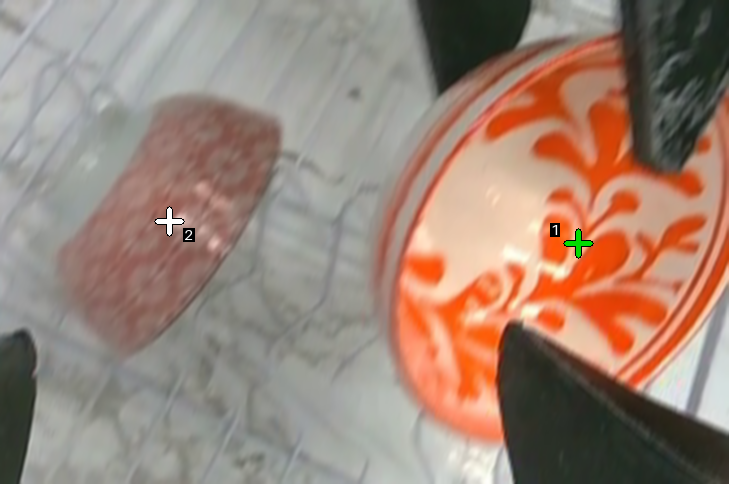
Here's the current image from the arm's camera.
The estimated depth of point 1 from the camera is 21.4 cm.
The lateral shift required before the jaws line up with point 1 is 7.9 cm right.
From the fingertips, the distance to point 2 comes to 15.1 cm.
